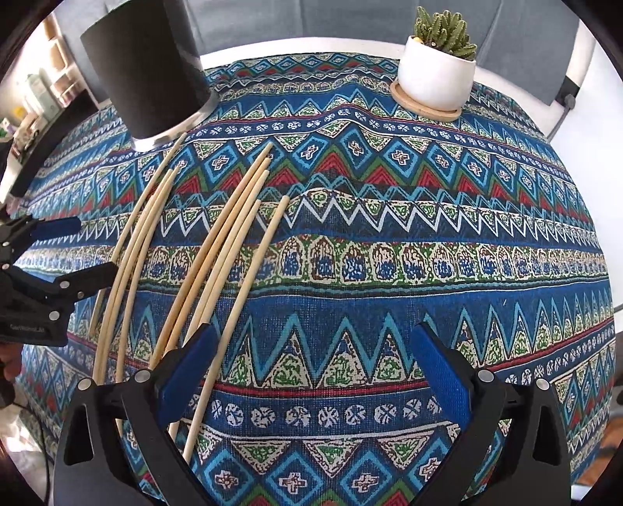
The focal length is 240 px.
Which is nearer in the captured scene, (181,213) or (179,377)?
(179,377)

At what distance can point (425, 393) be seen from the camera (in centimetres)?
10.0

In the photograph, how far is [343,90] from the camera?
19.4 cm

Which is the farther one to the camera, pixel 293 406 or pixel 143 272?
pixel 143 272

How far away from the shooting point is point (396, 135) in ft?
0.57

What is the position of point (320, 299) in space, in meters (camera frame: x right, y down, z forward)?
(0.005, 0.021, 0.123)

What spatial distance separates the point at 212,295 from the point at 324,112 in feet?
0.57

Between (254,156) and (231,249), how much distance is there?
80 mm

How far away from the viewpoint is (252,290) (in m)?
0.13

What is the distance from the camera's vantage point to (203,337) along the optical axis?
0.307 ft

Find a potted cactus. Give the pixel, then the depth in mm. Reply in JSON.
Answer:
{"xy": [438, 74], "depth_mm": 143}

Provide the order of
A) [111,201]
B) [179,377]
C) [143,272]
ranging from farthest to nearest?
[111,201], [143,272], [179,377]

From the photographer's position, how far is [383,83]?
21.1 cm

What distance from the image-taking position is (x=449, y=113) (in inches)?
7.17

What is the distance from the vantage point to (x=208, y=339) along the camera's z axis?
9.9 centimetres

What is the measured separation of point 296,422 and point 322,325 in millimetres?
53

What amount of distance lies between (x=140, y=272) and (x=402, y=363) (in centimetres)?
17.0

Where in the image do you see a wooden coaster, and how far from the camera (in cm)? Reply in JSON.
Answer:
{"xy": [426, 108], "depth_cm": 18.4}

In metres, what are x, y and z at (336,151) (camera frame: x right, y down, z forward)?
(0.019, -0.079, 0.163)
